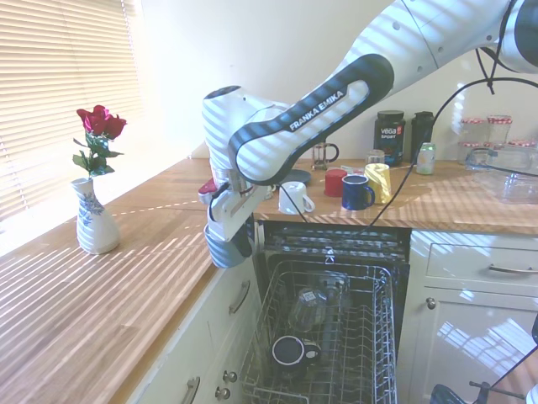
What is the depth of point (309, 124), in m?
0.456
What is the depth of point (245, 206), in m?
0.668
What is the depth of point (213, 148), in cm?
59.1
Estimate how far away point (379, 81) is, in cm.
42.4
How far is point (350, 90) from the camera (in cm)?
43.2
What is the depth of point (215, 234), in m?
0.617
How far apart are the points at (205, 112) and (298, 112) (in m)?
0.190
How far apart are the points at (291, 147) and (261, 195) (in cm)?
27.3
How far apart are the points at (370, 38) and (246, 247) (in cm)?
47.0
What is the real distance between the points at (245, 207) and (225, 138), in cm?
15.7
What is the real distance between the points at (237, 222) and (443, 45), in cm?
43.4
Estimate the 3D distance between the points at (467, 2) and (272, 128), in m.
0.274
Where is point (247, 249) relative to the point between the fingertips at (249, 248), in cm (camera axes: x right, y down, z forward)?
-0.3, 0.0, -1.1
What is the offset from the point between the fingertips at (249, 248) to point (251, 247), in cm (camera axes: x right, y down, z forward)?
0.6, -0.4, -1.3
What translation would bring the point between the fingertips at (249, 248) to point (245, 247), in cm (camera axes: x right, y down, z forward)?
-0.7, -0.6, -1.6
